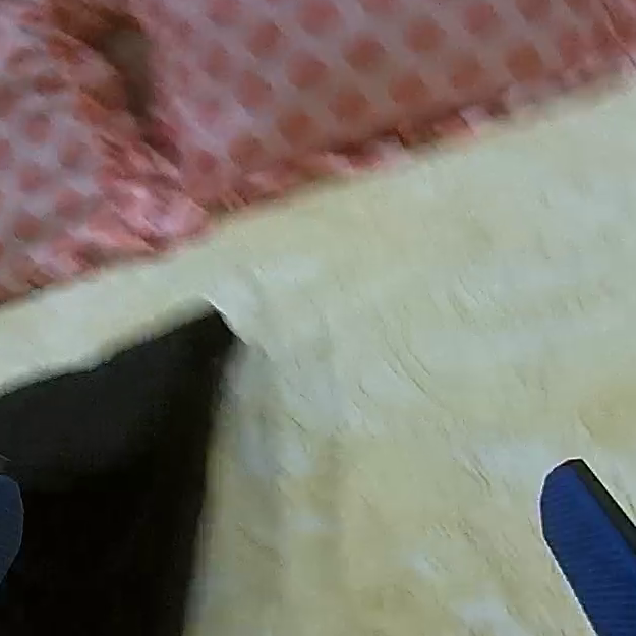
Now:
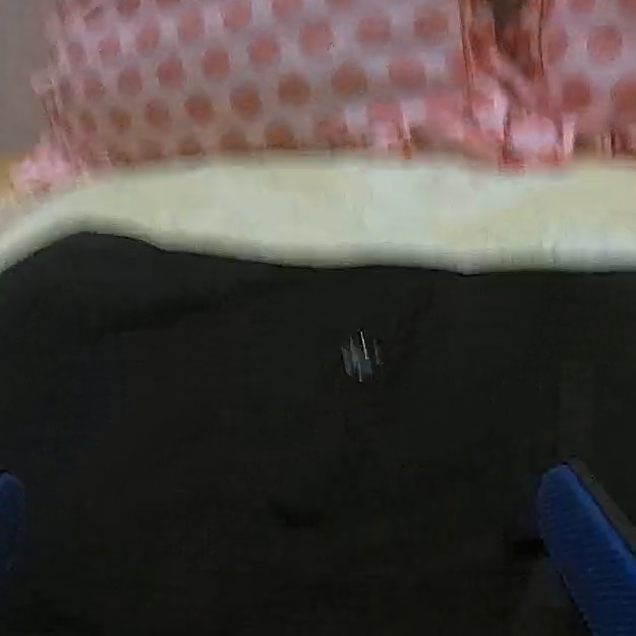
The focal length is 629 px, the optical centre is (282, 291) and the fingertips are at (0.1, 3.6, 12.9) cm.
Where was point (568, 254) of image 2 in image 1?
[187, 316]
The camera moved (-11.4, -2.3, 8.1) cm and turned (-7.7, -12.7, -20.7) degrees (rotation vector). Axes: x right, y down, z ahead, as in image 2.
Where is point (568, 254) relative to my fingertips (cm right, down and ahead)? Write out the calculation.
Match in image 1: (187, 316)
Lens distortion: too large to triangulate
Estimated depth ≈ 29.8 cm
Right of the camera ≈ 14.6 cm
Down from the camera ≈ -1.9 cm
From the fingertips = (right, down, depth) − fingertips = (14.6, -1.9, 29.8) − (0.1, 3.6, 12.9) = (14.5, -5.5, 16.9) cm
Between the fingers? no
